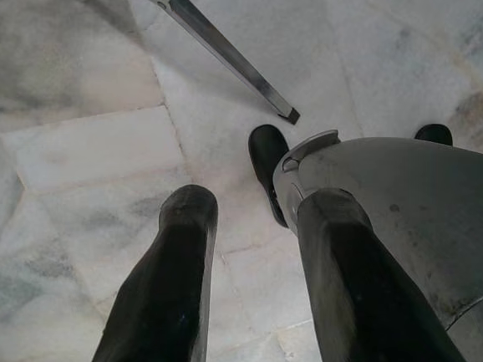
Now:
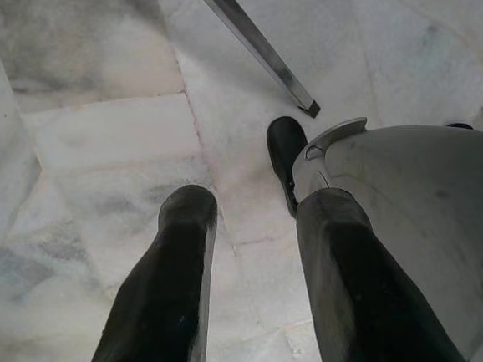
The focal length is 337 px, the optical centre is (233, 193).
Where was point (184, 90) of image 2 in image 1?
[164, 103]
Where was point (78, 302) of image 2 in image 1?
[68, 319]
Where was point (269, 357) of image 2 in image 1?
[262, 361]
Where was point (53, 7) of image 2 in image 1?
[27, 25]
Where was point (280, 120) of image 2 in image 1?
[261, 128]
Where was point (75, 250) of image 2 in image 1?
[63, 267]
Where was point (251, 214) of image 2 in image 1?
[237, 222]
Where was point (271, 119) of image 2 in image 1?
[252, 127]
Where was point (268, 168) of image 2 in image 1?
[252, 176]
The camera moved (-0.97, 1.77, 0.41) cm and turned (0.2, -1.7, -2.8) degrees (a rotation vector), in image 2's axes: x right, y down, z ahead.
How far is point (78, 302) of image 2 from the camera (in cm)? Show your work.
Same point in image 1: (68, 319)
Lens distortion: small
Corrected for the turn = (68, 319) rotated by (-0.2, 1.7, 2.8) degrees = (74, 311)
Disparity in y = 311 - 302 = 9 px, too small to triangulate
Depth by eye ≈ 62.2 cm
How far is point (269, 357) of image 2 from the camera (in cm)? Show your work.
Same point in image 1: (262, 361)
Lens distortion: small
Corrected for the turn = (262, 361) rotated by (-0.2, 1.7, 2.8) degrees = (264, 364)
Disparity in y = 364 - 357 = 7 px, too small to triangulate
Depth by eye ≈ 63.4 cm
